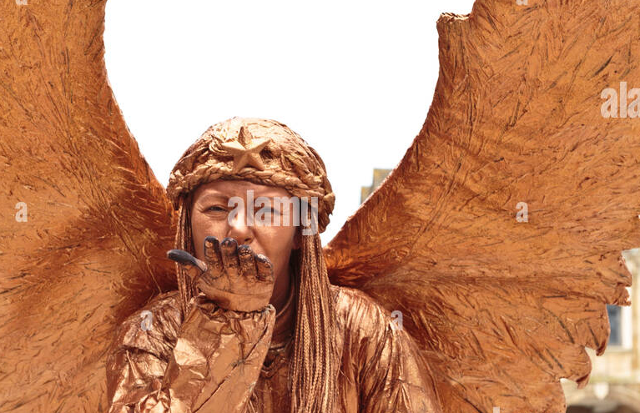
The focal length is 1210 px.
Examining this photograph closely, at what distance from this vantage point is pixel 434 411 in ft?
11.0

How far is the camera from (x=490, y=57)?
3258mm

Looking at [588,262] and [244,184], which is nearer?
[244,184]

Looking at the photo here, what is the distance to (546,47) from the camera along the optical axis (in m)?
3.25

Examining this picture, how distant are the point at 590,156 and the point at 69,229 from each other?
4.91 ft

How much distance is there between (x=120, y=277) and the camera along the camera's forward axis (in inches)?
143

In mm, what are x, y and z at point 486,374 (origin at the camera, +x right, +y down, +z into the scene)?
(520, 526, 3807)

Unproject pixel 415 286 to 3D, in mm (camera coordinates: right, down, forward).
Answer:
(295, 246, 3732)

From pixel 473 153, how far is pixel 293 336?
72 cm

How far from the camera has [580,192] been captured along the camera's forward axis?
3485 mm

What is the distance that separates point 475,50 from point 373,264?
761 mm

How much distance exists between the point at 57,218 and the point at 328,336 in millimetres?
857

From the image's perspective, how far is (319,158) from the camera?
10.9 ft

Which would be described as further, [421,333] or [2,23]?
[421,333]

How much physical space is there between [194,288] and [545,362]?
1.24 meters

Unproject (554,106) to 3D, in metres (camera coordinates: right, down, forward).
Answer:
(0.64, -0.27, 3.33)

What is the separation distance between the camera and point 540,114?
11.0ft

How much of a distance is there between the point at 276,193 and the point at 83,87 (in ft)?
2.02

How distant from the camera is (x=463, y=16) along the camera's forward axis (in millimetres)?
3246

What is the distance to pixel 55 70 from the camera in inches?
127
